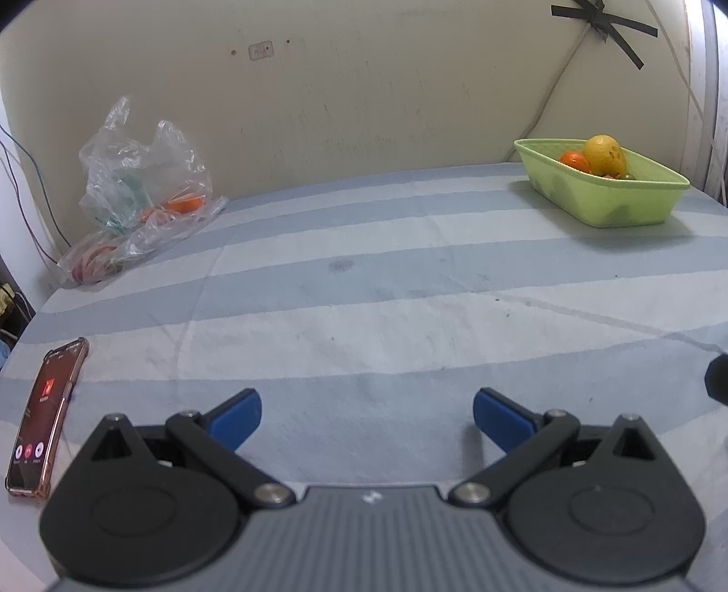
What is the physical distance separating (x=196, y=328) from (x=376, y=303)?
0.460 ft

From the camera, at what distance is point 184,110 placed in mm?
376

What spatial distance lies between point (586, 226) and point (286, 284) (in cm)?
27.5

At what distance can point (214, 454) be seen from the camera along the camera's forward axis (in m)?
0.071

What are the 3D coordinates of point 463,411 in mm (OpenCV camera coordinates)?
(45, 48, 157)

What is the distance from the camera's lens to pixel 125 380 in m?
0.206

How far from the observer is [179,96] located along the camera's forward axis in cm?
36.0

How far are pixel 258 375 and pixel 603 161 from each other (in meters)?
0.417

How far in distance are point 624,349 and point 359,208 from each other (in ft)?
0.944

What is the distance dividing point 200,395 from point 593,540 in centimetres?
20.9

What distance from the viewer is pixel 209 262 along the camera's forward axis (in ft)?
1.044

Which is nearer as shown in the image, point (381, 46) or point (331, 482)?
point (331, 482)

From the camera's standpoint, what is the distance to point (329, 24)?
0.319m

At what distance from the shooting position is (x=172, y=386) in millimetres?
197

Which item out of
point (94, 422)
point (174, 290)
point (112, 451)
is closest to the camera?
point (112, 451)

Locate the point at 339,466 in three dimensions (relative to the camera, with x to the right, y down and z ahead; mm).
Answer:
(-15, 72, 146)

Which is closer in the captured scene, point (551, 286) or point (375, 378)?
point (375, 378)

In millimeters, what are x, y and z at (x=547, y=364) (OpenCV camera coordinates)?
(97, 28, 167)

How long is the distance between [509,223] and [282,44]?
370 millimetres

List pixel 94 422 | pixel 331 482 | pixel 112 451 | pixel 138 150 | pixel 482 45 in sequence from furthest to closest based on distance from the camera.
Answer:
pixel 138 150
pixel 482 45
pixel 94 422
pixel 331 482
pixel 112 451

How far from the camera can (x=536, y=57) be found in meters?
0.339

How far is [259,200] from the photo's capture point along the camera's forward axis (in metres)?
0.450

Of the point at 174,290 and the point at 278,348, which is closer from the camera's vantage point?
the point at 278,348
